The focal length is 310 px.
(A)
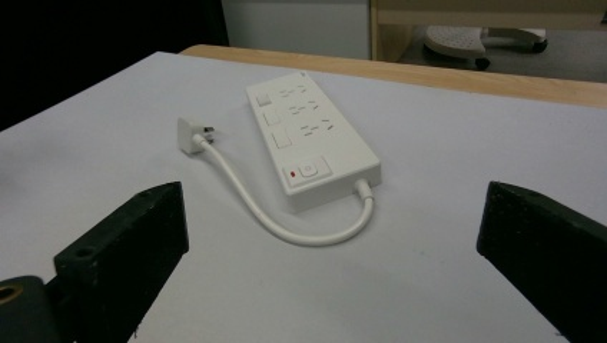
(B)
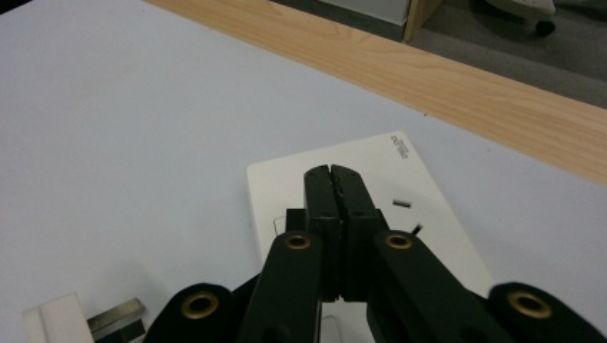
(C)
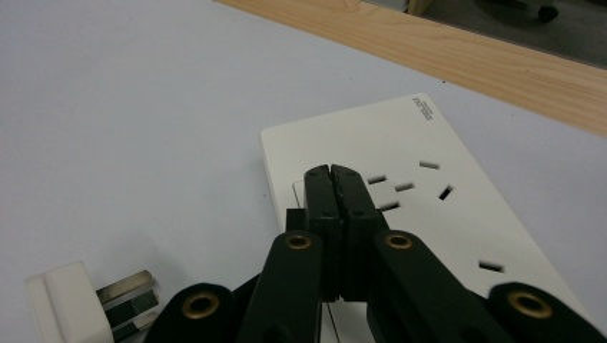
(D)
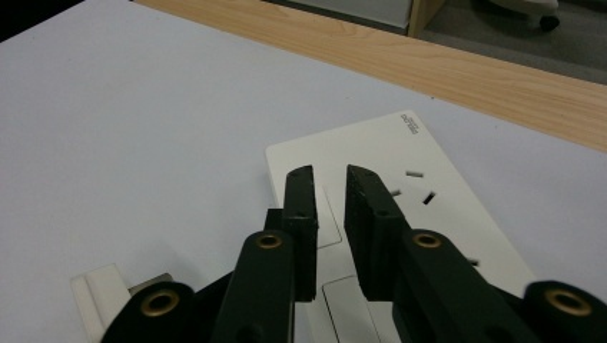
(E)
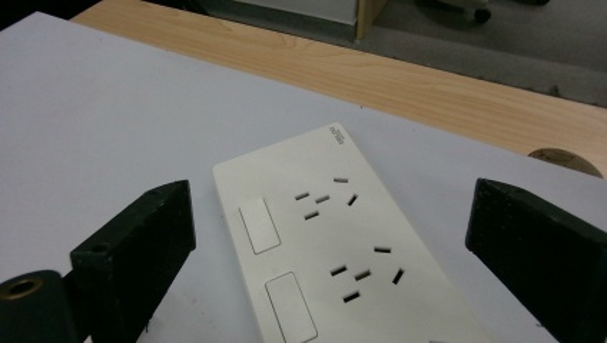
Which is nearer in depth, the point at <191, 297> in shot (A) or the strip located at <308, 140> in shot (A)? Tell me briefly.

The point at <191, 297> in shot (A) is nearer the lens.

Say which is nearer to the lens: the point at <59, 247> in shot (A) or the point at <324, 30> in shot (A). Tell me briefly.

The point at <59, 247> in shot (A).

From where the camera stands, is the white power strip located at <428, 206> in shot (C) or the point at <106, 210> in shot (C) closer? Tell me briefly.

I'd say the white power strip located at <428, 206> in shot (C).

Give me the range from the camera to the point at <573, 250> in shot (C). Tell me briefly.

Close to 5.1 inches.

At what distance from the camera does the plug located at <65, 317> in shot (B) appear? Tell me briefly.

Close to 4.4 inches.

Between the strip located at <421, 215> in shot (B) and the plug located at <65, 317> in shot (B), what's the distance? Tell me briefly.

About 5.6 inches apart.

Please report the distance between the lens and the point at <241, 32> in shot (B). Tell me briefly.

12.3 inches, roughly.

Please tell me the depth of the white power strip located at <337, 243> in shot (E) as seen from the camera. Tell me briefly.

I'd estimate 5.9 inches.

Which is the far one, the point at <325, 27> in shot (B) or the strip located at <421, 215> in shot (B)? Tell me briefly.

The more distant is the point at <325, 27> in shot (B).

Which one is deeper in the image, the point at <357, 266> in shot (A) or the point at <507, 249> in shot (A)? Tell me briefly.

Farther: the point at <357, 266> in shot (A)

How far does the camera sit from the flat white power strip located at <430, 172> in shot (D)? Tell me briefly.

The flat white power strip located at <430, 172> in shot (D) sits about 5.7 inches away.

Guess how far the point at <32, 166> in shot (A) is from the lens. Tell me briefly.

It's roughly 15.5 inches from the lens.

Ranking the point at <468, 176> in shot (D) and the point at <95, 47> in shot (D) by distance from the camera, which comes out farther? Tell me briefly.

I think the point at <95, 47> in shot (D).

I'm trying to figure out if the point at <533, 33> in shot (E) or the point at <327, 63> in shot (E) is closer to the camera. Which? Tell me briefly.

The nearer one is the point at <327, 63> in shot (E).

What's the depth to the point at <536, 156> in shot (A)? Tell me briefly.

Close to 10.8 inches.

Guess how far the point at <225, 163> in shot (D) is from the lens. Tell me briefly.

7.6 inches or so.

